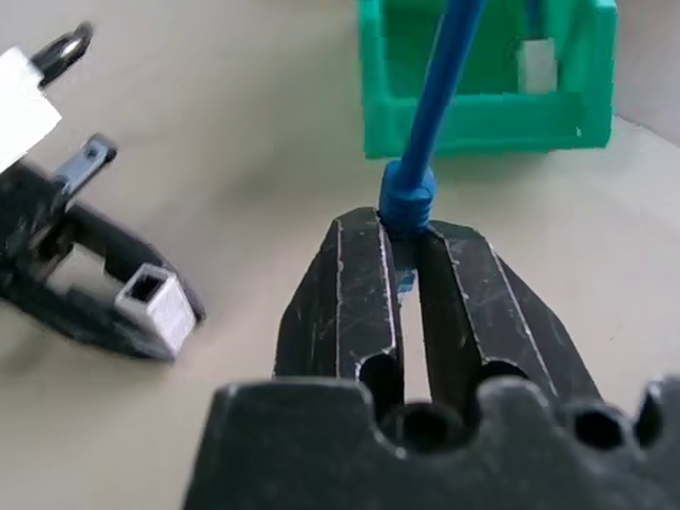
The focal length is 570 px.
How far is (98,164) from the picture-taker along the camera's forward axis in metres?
0.251

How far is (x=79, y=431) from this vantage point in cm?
23.3

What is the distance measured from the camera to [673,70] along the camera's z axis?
1.083ft

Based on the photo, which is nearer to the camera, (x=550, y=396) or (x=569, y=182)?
(x=550, y=396)

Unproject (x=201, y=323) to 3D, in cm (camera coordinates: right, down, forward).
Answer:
(-6.3, 3.0, 25.9)

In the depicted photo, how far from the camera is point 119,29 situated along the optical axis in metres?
0.416

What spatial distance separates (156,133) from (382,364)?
30.9cm

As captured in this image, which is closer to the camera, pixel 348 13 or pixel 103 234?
pixel 103 234

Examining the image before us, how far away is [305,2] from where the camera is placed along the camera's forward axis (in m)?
0.414

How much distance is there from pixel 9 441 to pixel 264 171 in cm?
17.2

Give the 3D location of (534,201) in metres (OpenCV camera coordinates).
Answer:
(0.099, -0.027, 0.282)

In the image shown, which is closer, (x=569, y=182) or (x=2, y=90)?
(x=2, y=90)

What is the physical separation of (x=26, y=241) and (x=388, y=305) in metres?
0.197

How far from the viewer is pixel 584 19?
268mm

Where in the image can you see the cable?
[458,35]

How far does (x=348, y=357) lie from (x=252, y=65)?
34.5cm

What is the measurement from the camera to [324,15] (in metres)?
0.400

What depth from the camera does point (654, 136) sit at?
0.300 metres
